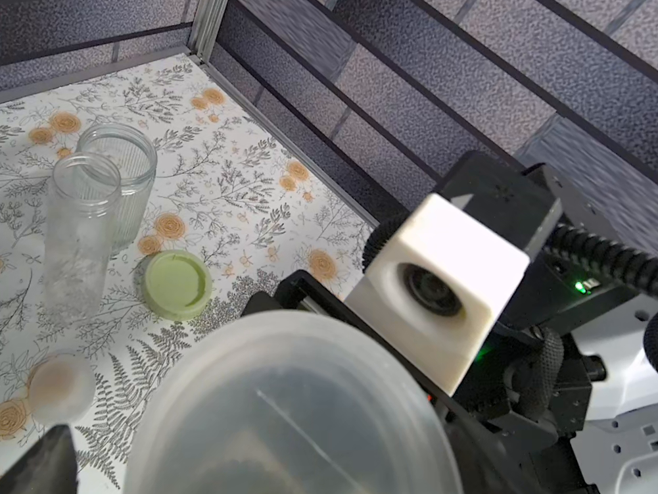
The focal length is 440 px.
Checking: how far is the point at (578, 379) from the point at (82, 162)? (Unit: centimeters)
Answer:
Around 34.9 cm, point to point.
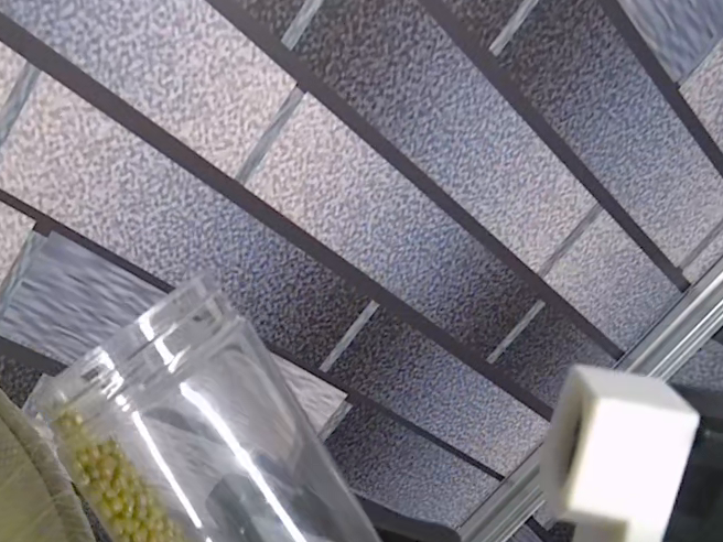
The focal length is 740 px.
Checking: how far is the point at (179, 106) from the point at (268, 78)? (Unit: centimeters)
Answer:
Around 6.5 cm, point to point.
